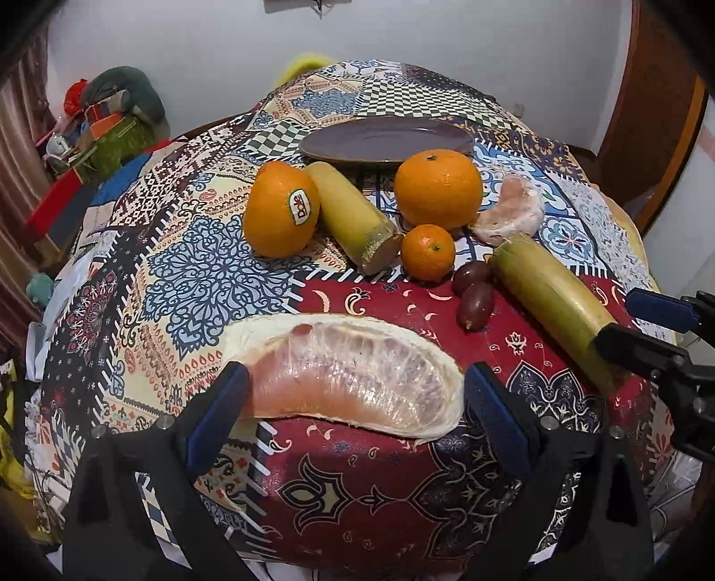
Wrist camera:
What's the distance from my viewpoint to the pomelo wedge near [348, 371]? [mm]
114

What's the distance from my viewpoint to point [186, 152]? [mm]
293

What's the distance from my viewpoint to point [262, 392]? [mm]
113

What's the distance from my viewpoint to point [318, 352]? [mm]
118

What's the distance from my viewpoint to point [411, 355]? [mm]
115

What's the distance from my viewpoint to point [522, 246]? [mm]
139

